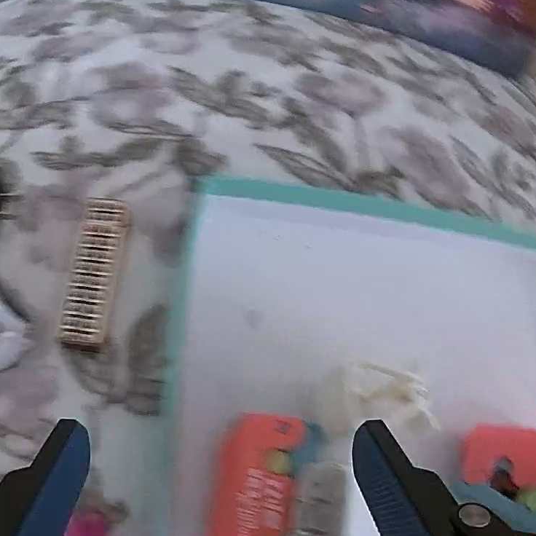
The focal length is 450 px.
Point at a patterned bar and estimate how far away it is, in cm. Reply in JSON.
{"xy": [97, 272], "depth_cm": 21.1}
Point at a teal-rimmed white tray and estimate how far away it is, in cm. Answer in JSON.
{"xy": [403, 207], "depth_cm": 22.5}
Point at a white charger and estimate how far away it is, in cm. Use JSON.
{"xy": [322, 510], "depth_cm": 15.6}
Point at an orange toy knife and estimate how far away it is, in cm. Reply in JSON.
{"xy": [250, 495], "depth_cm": 16.9}
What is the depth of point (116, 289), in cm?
22.4
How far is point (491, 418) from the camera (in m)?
0.211
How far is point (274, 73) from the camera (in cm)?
29.8
